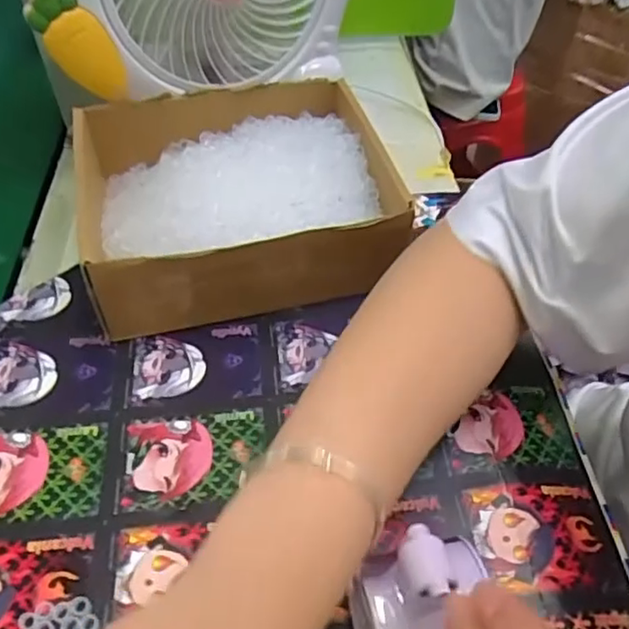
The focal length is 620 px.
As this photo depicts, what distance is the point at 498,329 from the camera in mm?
314

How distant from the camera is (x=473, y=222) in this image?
0.312m

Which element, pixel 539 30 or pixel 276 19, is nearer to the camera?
pixel 276 19

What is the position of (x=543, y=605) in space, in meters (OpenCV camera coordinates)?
(0.111, 0.141, 0.303)

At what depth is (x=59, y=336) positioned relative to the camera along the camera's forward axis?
0.405m

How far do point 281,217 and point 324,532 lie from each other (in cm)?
23.2

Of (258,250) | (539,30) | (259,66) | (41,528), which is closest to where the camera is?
(41,528)

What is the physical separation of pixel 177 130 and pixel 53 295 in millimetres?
158

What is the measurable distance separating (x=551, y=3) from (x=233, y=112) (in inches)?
41.53

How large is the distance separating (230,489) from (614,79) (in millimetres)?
1363

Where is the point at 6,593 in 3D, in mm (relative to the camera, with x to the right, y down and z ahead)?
(-152, 137, 307)

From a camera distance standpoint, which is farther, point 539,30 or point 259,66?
point 539,30

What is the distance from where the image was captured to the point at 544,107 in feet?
4.321

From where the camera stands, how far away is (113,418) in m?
0.372

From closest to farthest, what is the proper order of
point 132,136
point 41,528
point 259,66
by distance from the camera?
point 41,528 < point 132,136 < point 259,66

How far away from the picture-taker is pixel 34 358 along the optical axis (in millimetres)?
393

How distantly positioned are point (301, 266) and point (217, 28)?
0.223 meters

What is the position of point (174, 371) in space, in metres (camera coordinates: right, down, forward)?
(-0.088, 0.036, 0.394)

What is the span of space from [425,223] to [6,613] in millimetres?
369

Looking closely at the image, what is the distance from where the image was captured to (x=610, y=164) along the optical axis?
10.85 inches

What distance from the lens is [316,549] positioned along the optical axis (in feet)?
0.776

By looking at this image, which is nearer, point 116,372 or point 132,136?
point 116,372

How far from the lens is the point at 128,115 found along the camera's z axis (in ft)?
1.510
